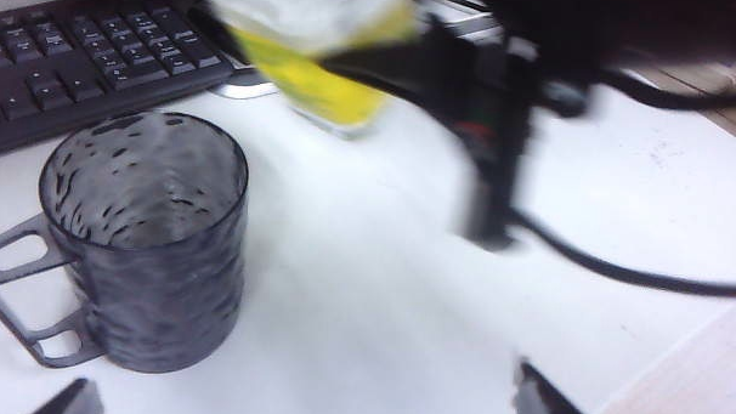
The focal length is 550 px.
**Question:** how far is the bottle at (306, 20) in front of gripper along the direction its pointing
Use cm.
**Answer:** approximately 12.9 cm

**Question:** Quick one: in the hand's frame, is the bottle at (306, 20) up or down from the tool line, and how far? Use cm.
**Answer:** up 3.1 cm

